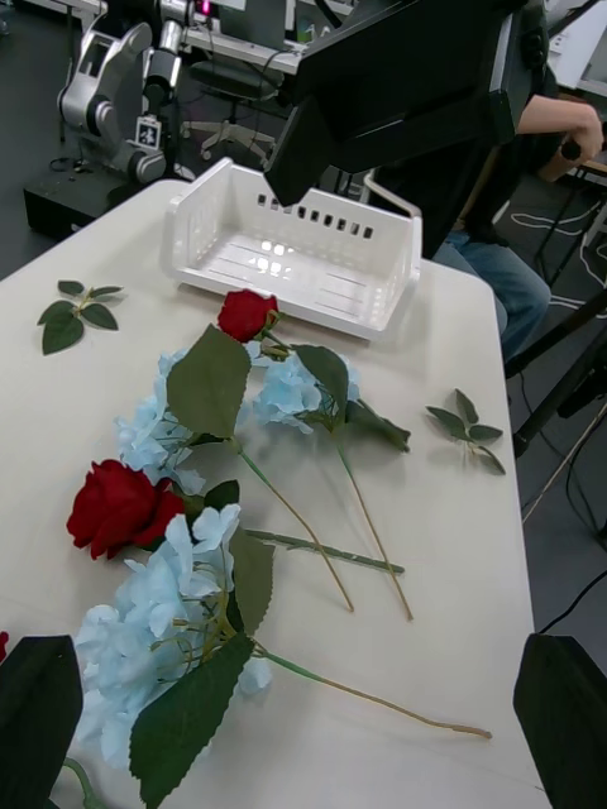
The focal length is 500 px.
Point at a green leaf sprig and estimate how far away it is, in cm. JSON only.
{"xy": [62, 324], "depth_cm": 62.9}
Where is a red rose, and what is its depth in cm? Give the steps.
Location: (113, 507)
Edge pixels: (109, 557), (141, 472)
Size in the image = √((141 − 109)² + (557 − 472)²) = 91 px
Physical size ≈ 7.8 cm
Distance from the camera = focal length × physical size / size in the image = 500 × 7.8 / 91 = 42.9 cm
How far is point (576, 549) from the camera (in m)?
1.53
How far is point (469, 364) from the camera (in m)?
0.78
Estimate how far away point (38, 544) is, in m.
0.42
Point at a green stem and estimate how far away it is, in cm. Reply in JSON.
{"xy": [291, 544], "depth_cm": 47.8}
